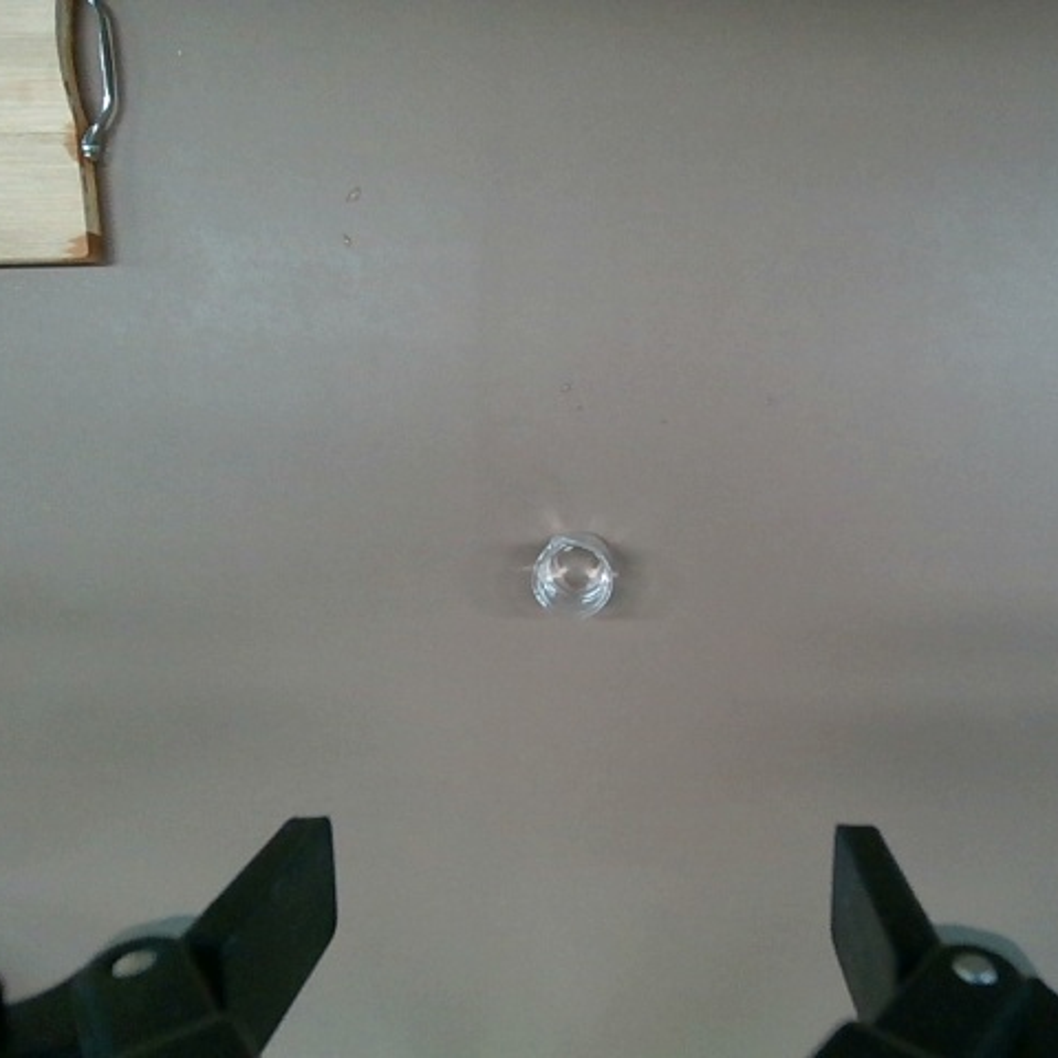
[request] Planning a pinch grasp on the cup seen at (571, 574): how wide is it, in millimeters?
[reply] 57 mm.
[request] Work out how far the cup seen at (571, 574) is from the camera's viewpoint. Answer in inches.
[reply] 22.5 in.
